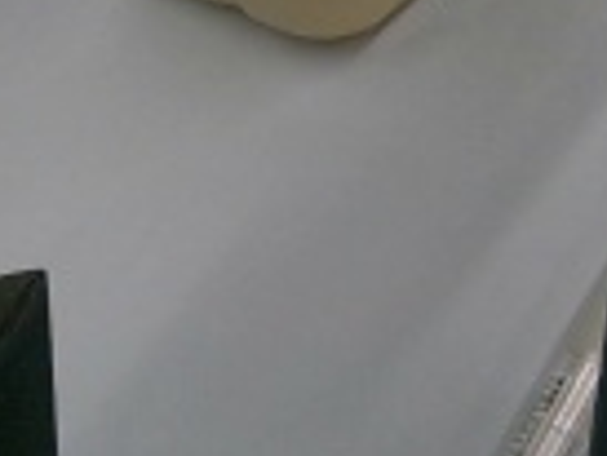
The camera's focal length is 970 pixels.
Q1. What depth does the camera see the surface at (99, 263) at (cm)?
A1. Looking through the camera, the surface at (99, 263) is about 20.8cm away.

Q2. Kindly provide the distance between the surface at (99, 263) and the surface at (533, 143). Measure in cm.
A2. The distance from the surface at (99, 263) to the surface at (533, 143) is 9.4cm.

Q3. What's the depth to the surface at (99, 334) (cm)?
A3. From where the picture was taken, the surface at (99, 334) is about 19.9cm away.

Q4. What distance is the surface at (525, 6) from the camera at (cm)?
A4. Seen from the camera, the surface at (525, 6) lies at a depth of 21.6cm.

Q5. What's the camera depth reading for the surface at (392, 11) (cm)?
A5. The range from the camera to the surface at (392, 11) is 22.3cm.

